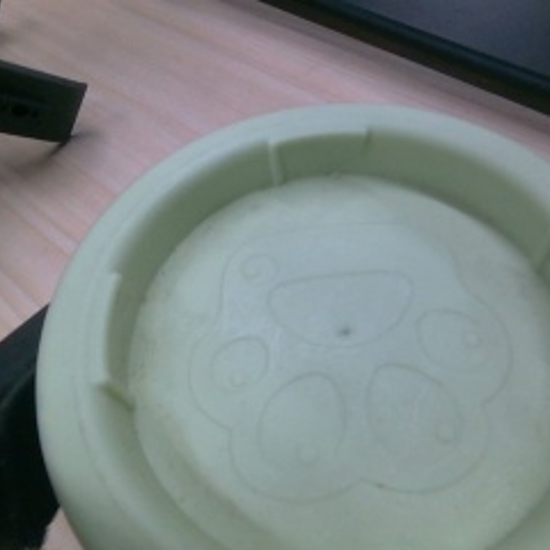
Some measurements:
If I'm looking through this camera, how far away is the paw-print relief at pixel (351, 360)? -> about 6.2 cm
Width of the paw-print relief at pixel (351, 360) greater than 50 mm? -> nope
